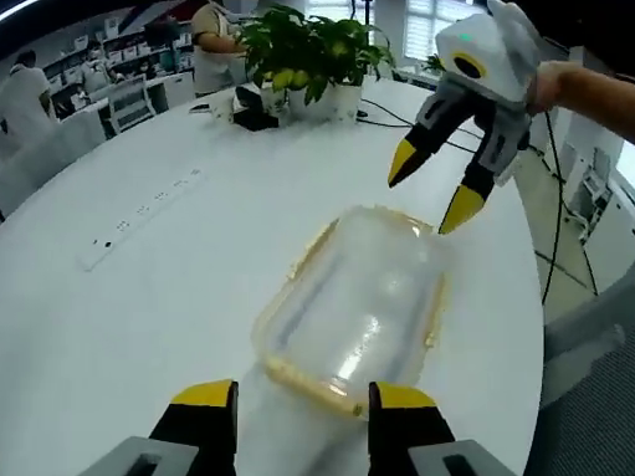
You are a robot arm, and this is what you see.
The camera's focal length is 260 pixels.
Prompt: What distance separates pixel (454, 216) from the camera? Measure in cm. Answer in a sentence.
Response: In this image, the depth of pixel (454, 216) is roughly 19.7 centimeters.

Prompt: What distance separates pixel (211, 83) from the camera? Measure in cm. Answer in a sentence.
Response: In this image, the depth of pixel (211, 83) is roughly 115.8 centimeters.

Prompt: What distance separates pixel (142, 271) from the camera? Measure in cm. Answer in a sentence.
Response: In this image, the depth of pixel (142, 271) is roughly 26.5 centimeters.

Prompt: What distance separates pixel (132, 221) from the camera? Measure in cm. Answer in a sentence.
Response: In this image, the depth of pixel (132, 221) is roughly 33.2 centimeters.

